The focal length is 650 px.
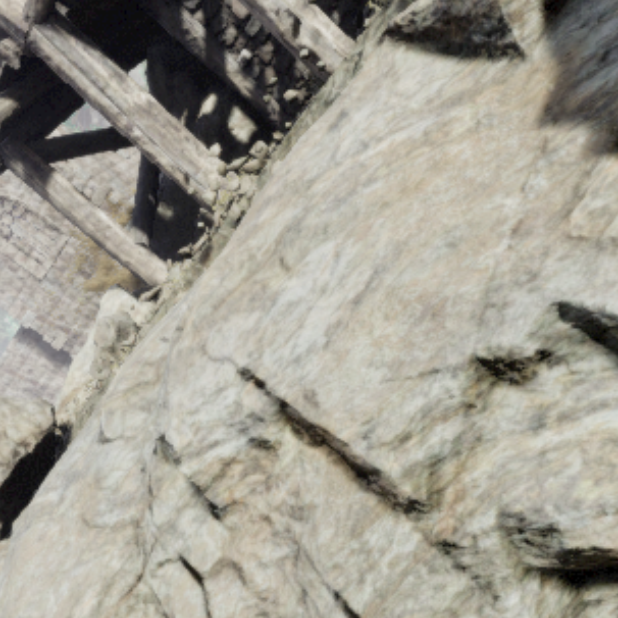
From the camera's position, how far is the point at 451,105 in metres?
4.09

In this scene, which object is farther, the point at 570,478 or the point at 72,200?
the point at 72,200

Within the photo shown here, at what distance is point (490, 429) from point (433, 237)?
3.53ft

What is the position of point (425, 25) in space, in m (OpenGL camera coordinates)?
(0.76, 1.85, -4.38)

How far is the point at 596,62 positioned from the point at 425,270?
4.48 ft

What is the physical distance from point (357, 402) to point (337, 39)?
4262 mm

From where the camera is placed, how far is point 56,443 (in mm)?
8246

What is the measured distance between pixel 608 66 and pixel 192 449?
10.7 ft

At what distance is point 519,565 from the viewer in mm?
2880

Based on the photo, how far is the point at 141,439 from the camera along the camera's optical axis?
542 centimetres

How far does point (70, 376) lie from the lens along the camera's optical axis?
9.90m

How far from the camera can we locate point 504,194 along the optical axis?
338cm

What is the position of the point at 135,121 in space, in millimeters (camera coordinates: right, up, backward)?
(-2044, 2190, -7719)

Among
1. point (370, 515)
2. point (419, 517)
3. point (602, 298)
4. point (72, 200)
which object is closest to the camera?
point (602, 298)

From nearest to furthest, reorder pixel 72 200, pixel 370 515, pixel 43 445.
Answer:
1. pixel 370 515
2. pixel 43 445
3. pixel 72 200

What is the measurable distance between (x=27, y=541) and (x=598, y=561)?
5.09 metres

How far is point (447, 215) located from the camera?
11.7 feet

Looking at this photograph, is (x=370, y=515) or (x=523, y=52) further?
(x=523, y=52)

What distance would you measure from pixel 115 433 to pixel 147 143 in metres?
3.80

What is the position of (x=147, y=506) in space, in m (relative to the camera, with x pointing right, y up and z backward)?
(-1.23, -1.51, -4.87)

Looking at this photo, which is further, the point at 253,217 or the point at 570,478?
the point at 253,217

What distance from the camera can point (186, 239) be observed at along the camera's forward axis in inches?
409

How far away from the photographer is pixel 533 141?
347cm
